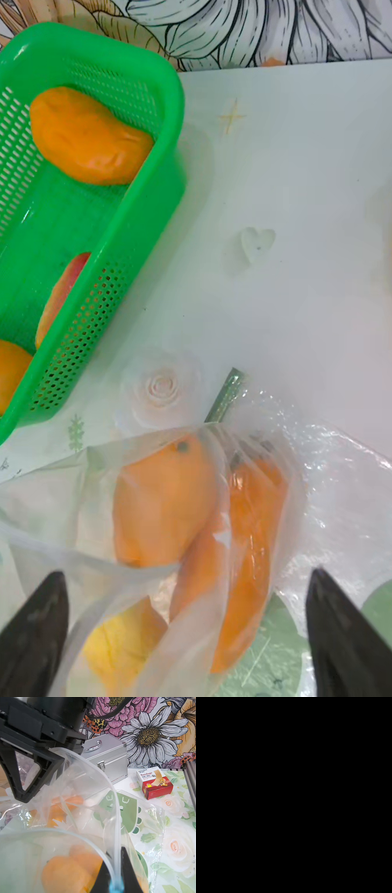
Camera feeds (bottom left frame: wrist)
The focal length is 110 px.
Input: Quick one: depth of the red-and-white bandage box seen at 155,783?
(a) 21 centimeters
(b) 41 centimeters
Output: (b) 41 centimeters
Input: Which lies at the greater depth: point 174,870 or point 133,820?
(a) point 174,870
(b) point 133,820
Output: (b) point 133,820
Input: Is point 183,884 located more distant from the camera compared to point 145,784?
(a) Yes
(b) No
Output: (b) No
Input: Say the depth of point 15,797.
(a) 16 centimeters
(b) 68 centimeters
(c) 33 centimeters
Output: (a) 16 centimeters
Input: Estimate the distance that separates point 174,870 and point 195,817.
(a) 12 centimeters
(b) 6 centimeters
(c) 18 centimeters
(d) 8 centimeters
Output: (c) 18 centimeters
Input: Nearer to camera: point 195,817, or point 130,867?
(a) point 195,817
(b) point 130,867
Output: (b) point 130,867
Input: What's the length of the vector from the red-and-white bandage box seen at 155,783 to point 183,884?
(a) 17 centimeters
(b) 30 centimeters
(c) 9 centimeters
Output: (b) 30 centimeters
